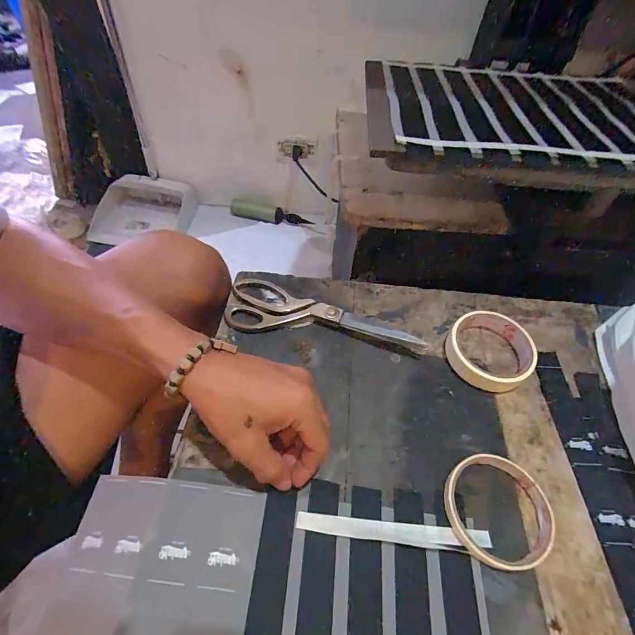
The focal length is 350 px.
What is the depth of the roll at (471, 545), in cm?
29.5
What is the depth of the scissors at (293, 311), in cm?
40.6
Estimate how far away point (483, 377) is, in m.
0.365
